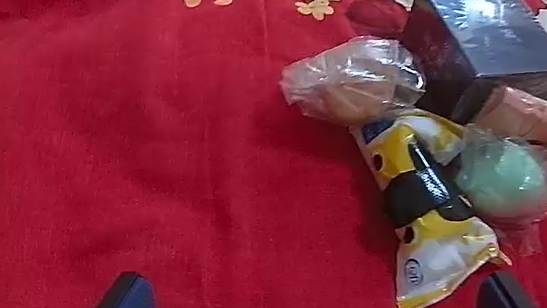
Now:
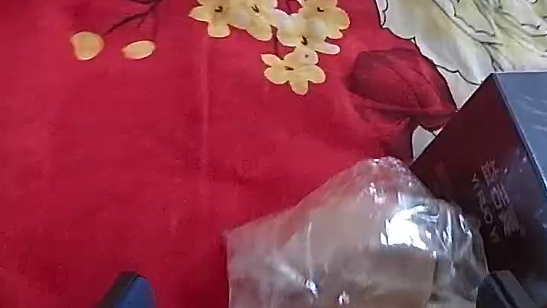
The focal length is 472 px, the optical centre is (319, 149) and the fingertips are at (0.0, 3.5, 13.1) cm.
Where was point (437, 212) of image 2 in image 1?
[392, 46]
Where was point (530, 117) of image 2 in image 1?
[446, 6]
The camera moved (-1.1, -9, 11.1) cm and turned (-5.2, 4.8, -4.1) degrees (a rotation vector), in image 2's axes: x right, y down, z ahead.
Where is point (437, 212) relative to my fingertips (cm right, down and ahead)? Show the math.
In image 1: (392, 46)
Lens distortion: small
Without the rotation = (392, 46) rotated by (5.2, -4.8, 4.1) degrees = (362, 6)
Parallax in y = 6 - 212 = -206 px
Pixels from centre = 6 - 149 = -143 px
Depth = (focal length * move down - pixels from centre * move ahead) / parallax = (472 * (-9) - (-143) * 11.1) / (-206) = (-4248 - (-1587.3)) / (-206) = -2660.7 / (-206) = 12.9 cm
Right of the camera = (x - centre x) * depth / focal length = (437 - 319) * 12.9 / 472 = 3.2 cm
Down from the camera = (y - centre y) * depth / focal length = (212 - 149) * 12.9 / 472 = 1.7 cm
Offset = (right, down, depth) - fingertips = (3.2, 1.7, 12.9) - (0.0, 3.5, 13.1) = (3.2, -1.8, -0.2) cm
Between the fingers? maybe
